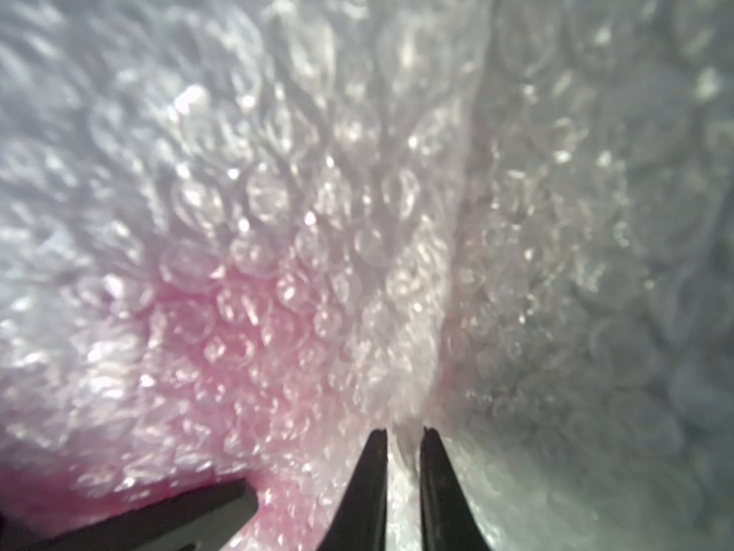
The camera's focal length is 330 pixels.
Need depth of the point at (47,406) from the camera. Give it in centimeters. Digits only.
9.3

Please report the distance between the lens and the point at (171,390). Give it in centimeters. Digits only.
9.6

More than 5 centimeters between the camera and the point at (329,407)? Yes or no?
yes

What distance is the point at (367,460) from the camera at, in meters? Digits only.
0.081

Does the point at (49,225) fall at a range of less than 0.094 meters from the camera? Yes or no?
yes

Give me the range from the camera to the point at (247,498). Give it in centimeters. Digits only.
11.6

